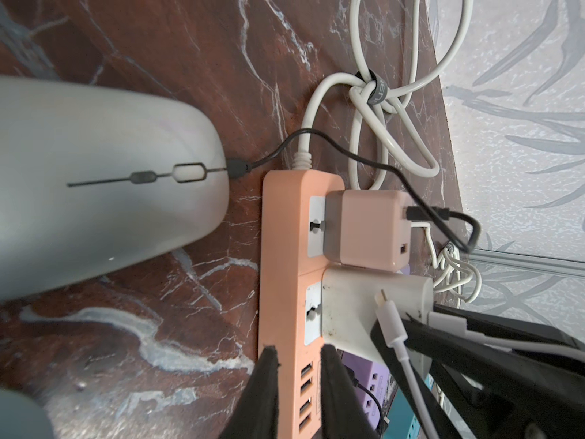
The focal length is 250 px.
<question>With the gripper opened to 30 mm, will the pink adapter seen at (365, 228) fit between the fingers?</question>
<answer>no</answer>
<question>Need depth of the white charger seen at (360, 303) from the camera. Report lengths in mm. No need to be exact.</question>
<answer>141 mm</answer>
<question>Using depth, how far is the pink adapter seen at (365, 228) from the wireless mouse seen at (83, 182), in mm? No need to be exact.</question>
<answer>118 mm</answer>
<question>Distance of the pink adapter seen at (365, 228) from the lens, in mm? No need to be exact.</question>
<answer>134 mm</answer>
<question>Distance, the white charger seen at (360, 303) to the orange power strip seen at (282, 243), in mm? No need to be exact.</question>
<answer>55 mm</answer>
